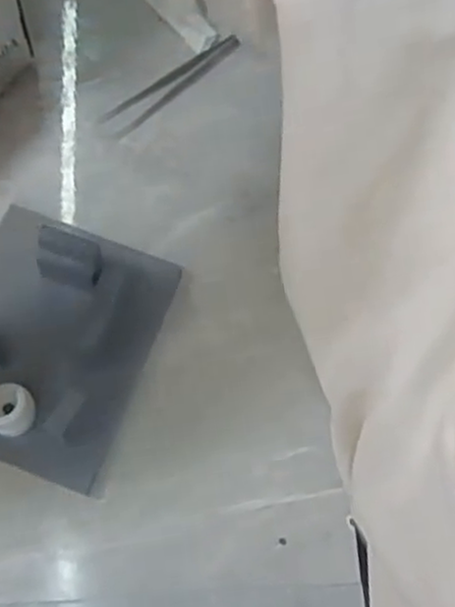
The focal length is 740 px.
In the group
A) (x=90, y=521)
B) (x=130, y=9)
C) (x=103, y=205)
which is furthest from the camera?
(x=130, y=9)

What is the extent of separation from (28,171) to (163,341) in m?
0.14

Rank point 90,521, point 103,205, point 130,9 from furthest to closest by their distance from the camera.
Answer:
point 130,9 > point 103,205 > point 90,521

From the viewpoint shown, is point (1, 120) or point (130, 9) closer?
point (1, 120)

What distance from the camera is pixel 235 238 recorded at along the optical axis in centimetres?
44.0

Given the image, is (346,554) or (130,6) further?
(130,6)

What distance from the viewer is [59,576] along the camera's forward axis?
367 millimetres

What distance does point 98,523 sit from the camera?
0.38m

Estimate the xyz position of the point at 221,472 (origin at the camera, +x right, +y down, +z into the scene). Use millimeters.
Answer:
(-4, 91, 391)

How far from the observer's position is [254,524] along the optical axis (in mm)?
384

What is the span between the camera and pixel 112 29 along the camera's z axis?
501mm

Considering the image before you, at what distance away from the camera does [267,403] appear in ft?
1.33

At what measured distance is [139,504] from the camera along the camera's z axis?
380mm

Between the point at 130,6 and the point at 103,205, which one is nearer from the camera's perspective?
the point at 103,205

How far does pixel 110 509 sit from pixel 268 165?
0.22 meters

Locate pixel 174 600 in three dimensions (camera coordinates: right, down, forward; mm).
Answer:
(-27, 151, 367)

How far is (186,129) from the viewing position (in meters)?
0.46

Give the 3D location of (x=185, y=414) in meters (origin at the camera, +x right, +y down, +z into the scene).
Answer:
(-0.023, 0.060, 0.397)

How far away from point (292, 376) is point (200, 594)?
125 millimetres

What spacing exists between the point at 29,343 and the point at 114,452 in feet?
0.24

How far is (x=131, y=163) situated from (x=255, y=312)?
12.3cm

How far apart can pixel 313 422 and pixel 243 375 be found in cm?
4.6

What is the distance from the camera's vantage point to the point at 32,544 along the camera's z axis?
14.57 inches
